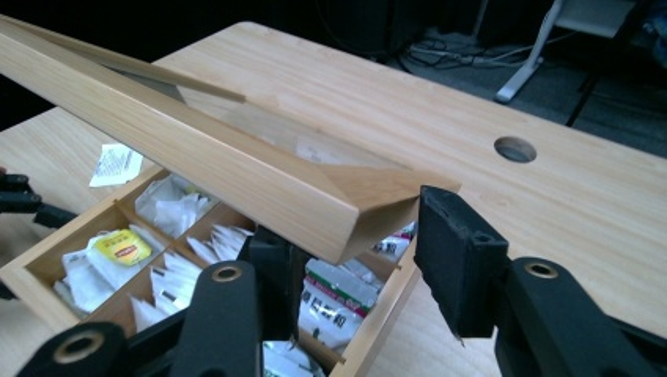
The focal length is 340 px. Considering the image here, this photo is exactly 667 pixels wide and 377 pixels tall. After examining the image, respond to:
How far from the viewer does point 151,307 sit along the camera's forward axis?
0.702 feet

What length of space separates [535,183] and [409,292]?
21.2 centimetres

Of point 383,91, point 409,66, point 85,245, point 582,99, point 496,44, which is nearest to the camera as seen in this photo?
point 85,245

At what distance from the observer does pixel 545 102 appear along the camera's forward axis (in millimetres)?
1659

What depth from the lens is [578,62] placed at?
1.908 meters

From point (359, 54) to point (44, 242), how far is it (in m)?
1.743

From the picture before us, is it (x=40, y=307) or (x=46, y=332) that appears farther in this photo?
(x=46, y=332)

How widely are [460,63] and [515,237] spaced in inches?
72.62

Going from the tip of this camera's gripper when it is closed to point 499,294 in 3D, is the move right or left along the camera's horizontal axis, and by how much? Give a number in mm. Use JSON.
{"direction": "right", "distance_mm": 26}

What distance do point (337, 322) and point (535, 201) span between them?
27.2 cm

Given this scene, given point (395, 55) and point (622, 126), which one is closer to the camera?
point (622, 126)

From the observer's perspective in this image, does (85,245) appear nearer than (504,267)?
No

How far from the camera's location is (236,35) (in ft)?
2.065

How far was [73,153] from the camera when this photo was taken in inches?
16.14

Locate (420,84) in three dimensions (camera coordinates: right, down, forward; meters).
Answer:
(0.133, -0.158, 0.515)

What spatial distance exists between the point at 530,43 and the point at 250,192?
2.446m

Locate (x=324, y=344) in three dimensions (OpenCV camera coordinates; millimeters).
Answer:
(-5, 93, 203)

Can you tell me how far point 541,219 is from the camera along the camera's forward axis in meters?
0.346

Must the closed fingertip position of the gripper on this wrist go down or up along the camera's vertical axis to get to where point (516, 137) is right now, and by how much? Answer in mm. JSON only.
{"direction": "up", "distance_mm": 71}

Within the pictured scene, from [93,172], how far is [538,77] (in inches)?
81.13

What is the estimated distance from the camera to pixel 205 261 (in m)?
0.227

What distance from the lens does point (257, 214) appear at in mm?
76

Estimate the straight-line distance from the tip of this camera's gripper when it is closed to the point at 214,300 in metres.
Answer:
0.061

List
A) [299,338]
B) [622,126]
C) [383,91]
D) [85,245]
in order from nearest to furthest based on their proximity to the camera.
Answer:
[299,338], [85,245], [383,91], [622,126]

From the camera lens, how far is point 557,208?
35.5 cm

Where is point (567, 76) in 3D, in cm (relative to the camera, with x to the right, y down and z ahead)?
(125.7, -60.3, 182.2)

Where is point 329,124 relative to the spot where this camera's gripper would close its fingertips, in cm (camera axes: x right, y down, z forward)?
(-1.3, -8.9, 33.4)
